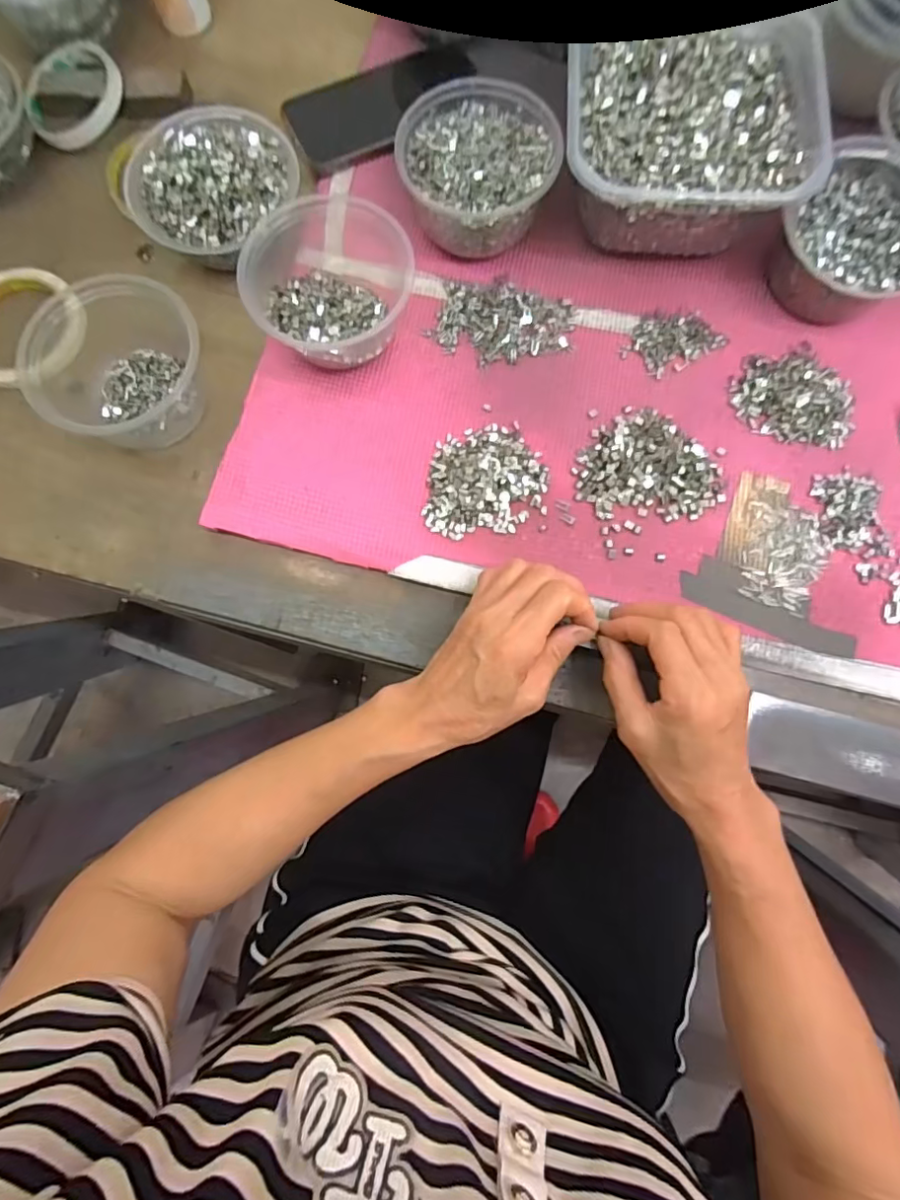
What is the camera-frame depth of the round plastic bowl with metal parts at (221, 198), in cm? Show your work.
Edge pixels: (259, 114), (152, 242)
Actual size across the line of sight ≈ 12.5 cm
Size in pixels = √((259 − 152)² + (242 − 114)²) = 167 px
Focal length ≈ 550 px
Depth = focal length × actual size / size in pixels = 550 × 12.5 / 167 = 41.2 cm
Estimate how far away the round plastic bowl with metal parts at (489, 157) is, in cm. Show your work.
Edge pixels: (478, 76), (478, 260)
Actual size across the line of sight ≈ 13.8 cm
Size in pixels = 260 − 76 = 184 px
Depth = focal length × actual size / size in pixels = 550 × 13.8 / 184 = 41.2 cm
